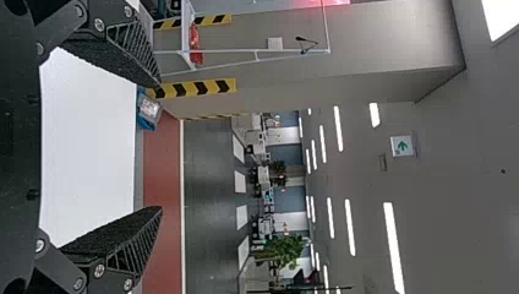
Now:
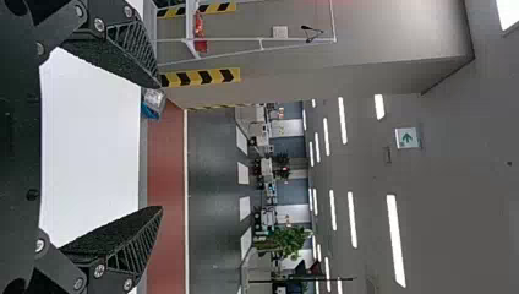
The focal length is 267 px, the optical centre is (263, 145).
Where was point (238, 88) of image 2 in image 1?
[233, 99]
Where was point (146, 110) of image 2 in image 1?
[141, 122]
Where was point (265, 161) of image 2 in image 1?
[261, 168]
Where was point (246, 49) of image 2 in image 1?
[241, 60]
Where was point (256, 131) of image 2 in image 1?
[253, 139]
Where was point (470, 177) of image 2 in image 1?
[466, 184]
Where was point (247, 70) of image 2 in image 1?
[243, 81]
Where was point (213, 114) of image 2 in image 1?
[209, 123]
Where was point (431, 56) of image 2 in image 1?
[424, 66]
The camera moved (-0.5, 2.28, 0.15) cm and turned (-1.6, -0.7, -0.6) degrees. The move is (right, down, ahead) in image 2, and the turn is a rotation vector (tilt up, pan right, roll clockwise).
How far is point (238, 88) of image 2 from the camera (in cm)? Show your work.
Same point in image 1: (233, 99)
Lens distortion: small
Without the rotation = (233, 99) rotated by (1.6, 0.7, 0.6) degrees = (237, 91)
Disparity in y = 91 - 88 = 3 px, too small to triangulate
Estimated depth ~ 249.9 cm
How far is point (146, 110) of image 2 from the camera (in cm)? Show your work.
Same point in image 1: (141, 122)
Lens distortion: small
Without the rotation = (141, 122) rotated by (1.6, 0.7, 0.6) degrees = (145, 113)
Disparity in y = 113 - 110 = 3 px, too small to triangulate
Estimated depth ~ 213.7 cm
